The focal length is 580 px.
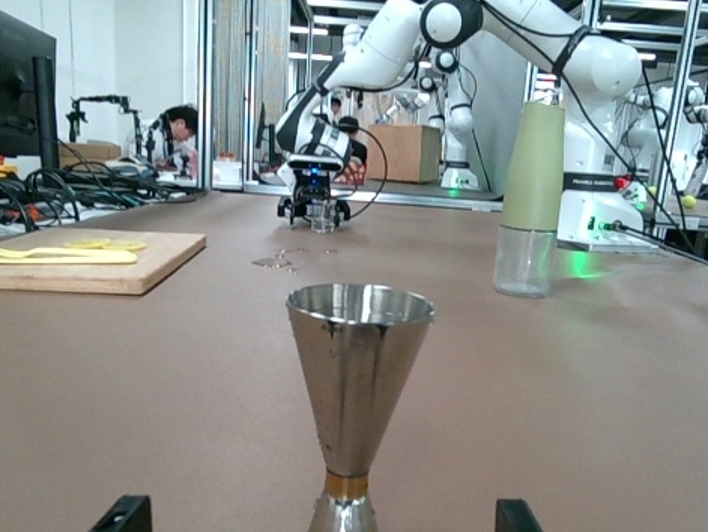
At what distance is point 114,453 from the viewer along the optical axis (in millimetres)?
303

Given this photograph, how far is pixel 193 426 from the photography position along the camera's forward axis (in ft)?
1.109

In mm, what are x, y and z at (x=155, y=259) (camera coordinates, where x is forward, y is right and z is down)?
(715, -242, -8)

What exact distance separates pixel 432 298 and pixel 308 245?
373mm

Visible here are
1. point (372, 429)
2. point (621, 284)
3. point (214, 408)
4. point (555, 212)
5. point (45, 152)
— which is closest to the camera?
point (372, 429)

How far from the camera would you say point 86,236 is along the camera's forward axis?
84.9 cm

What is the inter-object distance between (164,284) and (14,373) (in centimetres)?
27.9

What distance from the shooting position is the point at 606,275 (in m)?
0.899

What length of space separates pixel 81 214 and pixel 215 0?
3.060 ft

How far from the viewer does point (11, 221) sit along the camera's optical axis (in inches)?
39.03

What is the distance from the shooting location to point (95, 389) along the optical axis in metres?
0.378

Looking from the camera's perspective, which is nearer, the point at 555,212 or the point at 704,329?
the point at 704,329

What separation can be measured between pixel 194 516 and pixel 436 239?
3.238ft

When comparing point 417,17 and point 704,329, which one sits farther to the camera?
point 417,17

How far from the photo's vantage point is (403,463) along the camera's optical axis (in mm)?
308

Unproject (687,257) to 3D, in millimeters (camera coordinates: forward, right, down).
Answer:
(1148, 667, -16)

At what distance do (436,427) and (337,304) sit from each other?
194 millimetres

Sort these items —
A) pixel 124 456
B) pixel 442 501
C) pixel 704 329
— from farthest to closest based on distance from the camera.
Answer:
1. pixel 704 329
2. pixel 124 456
3. pixel 442 501

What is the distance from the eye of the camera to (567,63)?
1.098 metres

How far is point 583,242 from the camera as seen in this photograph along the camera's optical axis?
117.1 cm

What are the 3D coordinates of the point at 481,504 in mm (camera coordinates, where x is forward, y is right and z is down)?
(275, 62, 115)

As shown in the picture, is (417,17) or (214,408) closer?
(214,408)

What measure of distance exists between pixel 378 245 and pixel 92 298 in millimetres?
558
